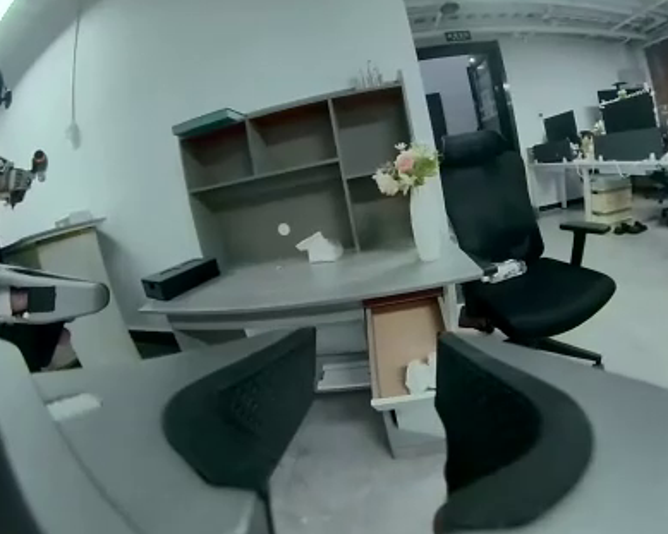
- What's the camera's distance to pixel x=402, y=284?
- 23.8 in
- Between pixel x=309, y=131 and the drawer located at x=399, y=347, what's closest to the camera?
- the drawer located at x=399, y=347
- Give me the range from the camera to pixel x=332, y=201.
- 38.3 in
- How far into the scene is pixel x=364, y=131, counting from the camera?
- 33.7 in
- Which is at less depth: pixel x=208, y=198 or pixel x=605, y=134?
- pixel x=208, y=198
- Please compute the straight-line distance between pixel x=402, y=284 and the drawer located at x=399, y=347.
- 6.7 in
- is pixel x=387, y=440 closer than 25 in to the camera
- nope
